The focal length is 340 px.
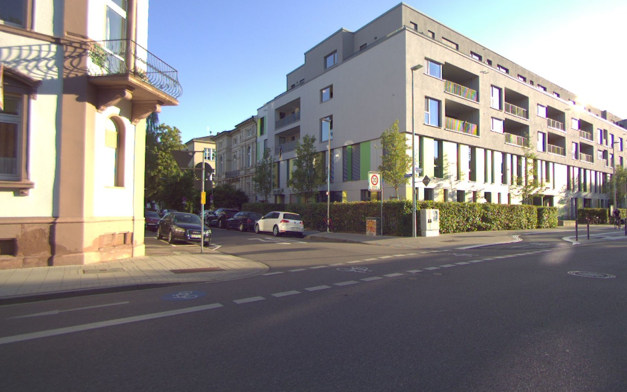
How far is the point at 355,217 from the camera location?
20942 millimetres

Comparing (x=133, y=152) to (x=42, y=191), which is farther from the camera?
(x=133, y=152)

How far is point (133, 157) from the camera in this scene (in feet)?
35.8

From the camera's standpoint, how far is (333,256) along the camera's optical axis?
10.2m

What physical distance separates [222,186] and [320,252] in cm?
3550

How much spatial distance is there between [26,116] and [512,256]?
13021mm

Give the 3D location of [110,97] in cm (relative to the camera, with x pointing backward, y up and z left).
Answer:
(-945, 257, 548)

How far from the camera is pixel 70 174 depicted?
348 inches

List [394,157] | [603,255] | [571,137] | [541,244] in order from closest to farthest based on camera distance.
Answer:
1. [603,255]
2. [541,244]
3. [394,157]
4. [571,137]

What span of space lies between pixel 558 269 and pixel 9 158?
13.1 m

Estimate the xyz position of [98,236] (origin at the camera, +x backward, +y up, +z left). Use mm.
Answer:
(-9512, -1070, 5844)

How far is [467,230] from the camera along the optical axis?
19.6 meters

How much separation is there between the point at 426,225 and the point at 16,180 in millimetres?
16509

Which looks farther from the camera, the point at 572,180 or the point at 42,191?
the point at 572,180

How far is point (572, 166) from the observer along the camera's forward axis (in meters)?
42.5

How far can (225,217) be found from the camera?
27.2 meters

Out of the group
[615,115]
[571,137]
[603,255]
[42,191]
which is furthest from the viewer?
[615,115]

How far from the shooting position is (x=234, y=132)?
52898 millimetres

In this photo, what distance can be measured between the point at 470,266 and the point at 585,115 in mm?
51037

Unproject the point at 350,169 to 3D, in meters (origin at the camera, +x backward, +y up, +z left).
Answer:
(-29.14, 2.14, -3.20)

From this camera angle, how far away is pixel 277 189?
1388 inches

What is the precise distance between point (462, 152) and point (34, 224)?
28.0 metres
